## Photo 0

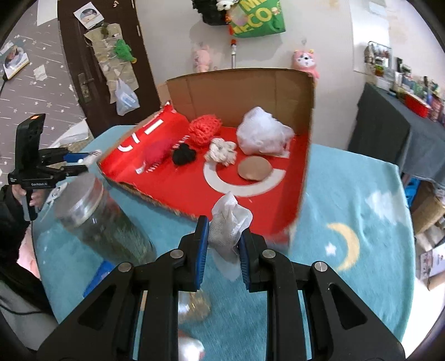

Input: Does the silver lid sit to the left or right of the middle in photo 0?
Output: left
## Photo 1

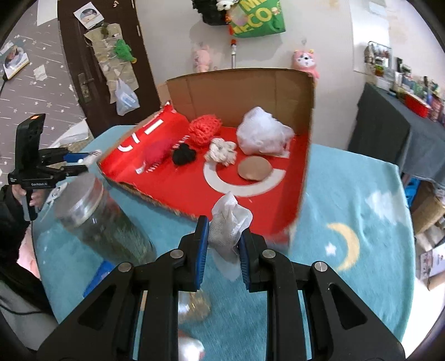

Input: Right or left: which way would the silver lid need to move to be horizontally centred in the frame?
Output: right
